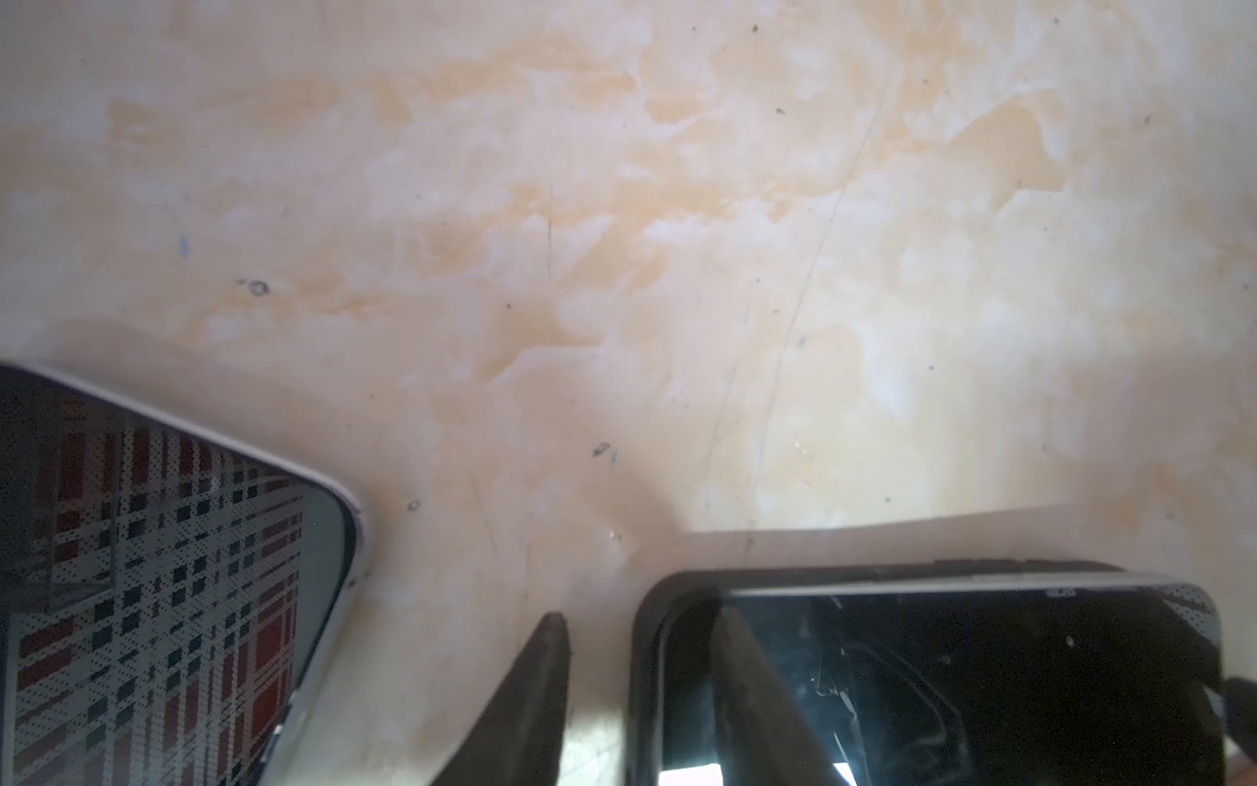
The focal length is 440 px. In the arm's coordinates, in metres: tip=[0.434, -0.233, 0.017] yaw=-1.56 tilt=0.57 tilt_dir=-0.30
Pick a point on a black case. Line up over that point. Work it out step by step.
Black case: pixel (642, 680)
Where the gripper would land: (629, 633)
Error right in the image: about 0.003 m
Error up in the image: about -0.009 m
Image right, in the arm's axes = (cos(yaw), sin(yaw)) = (cos(-1.56), sin(-1.56)) = (0.011, -1.000)
Image up, in the arm's axes = (-sin(yaw), cos(yaw)) = (1.000, 0.011)
Move = error right * image right + error up * image up = 0.003 * (0.011, -1.000) + (-0.009) * (1.000, 0.011) = (-0.009, -0.003) m
New position = tip + move = (0.434, -0.233) + (-0.009, -0.003) = (0.425, -0.236) m
Length of the move = sqrt((-0.009)^2 + (-0.003)^2) = 0.009 m
Lined up already (within 0.02 m)? 0.009 < 0.02, so yes
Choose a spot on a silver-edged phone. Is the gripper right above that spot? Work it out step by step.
Silver-edged phone: pixel (987, 680)
Where the gripper would land: (629, 633)
Error right in the image: about 0.090 m
Error up in the image: about -0.016 m
Image right, in the arm's axes = (cos(yaw), sin(yaw)) = (cos(-1.56), sin(-1.56)) = (0.011, -1.000)
Image up, in the arm's axes = (-sin(yaw), cos(yaw)) = (1.000, 0.011)
Move = error right * image right + error up * image up = 0.090 * (0.011, -1.000) + (-0.016) * (1.000, 0.011) = (-0.015, -0.090) m
New position = tip + move = (0.434, -0.233) + (-0.015, -0.090) = (0.419, -0.323) m
Length of the move = sqrt((-0.015)^2 + (-0.090)^2) = 0.091 m
Lined up (within 0.02 m)? 0.091 >= 0.02, so no
